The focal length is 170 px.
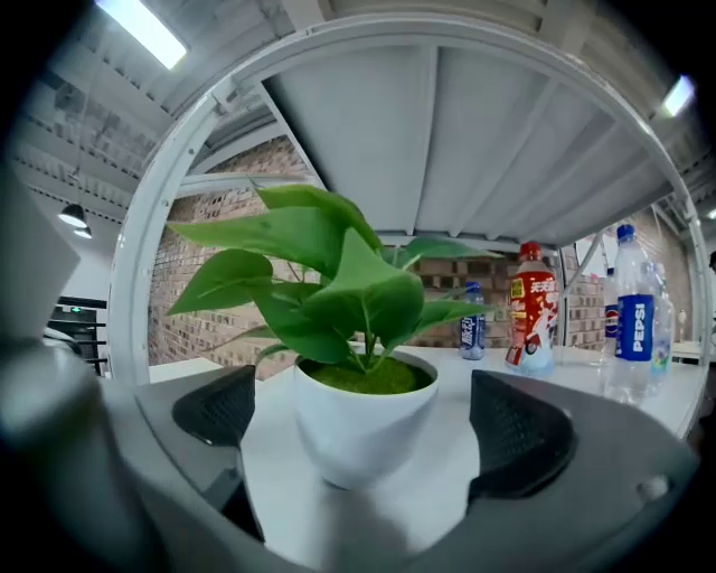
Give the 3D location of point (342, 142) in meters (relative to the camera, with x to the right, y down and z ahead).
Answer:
(-0.031, -0.257, 0.247)

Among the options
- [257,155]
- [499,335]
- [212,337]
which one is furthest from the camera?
[257,155]

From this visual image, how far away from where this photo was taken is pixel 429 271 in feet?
2.053

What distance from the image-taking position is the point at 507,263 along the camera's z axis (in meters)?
0.563

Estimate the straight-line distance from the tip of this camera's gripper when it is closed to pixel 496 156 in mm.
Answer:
413

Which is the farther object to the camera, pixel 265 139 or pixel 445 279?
pixel 265 139

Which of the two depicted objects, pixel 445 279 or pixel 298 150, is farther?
pixel 445 279

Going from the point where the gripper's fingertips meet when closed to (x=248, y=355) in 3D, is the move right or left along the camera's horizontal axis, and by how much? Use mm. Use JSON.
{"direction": "left", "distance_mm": 554}

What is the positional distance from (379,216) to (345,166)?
223 mm

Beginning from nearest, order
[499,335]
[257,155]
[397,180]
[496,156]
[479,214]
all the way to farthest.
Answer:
1. [496,156]
2. [397,180]
3. [479,214]
4. [499,335]
5. [257,155]

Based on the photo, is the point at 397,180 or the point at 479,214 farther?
the point at 479,214

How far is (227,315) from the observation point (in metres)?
0.792

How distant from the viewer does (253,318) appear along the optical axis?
75.1 centimetres

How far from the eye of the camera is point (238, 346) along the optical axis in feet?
2.464

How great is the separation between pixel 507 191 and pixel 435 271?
0.368 meters

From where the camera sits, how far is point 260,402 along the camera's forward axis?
198 millimetres

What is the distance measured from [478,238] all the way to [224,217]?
4.717 feet

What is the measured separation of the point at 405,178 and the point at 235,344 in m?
1.030

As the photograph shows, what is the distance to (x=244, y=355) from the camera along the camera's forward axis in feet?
2.416

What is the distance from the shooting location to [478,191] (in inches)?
12.89

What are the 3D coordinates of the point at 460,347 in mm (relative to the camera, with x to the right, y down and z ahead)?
(272, 165, 406)

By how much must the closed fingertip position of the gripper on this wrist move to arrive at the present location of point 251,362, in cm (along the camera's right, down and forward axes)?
(-54.0, 32.5, 61.7)

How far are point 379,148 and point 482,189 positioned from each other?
0.859 ft

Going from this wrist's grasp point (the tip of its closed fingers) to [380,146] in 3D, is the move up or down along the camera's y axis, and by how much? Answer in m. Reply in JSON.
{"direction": "up", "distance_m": 0.306}

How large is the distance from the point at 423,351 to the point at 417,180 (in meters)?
0.497

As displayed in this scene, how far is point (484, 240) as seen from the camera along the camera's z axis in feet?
1.751

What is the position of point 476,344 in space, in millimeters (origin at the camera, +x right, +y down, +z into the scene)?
(295, 146, 370)
